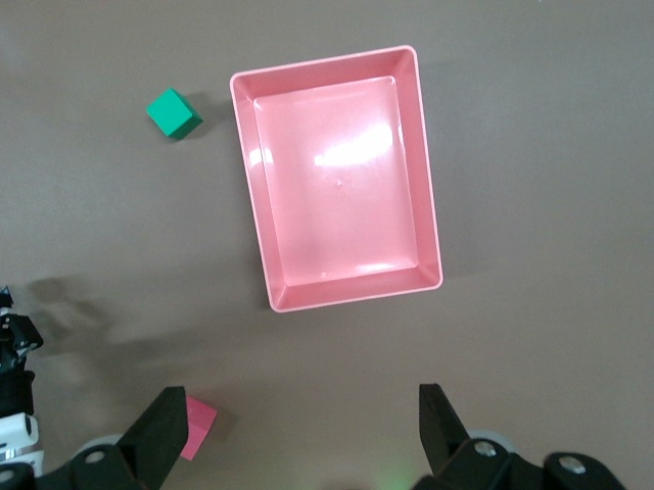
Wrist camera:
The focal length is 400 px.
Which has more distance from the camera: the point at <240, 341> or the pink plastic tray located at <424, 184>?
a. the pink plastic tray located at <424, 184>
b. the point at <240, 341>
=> b
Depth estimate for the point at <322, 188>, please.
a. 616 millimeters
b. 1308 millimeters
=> a
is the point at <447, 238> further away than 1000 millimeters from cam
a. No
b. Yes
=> a
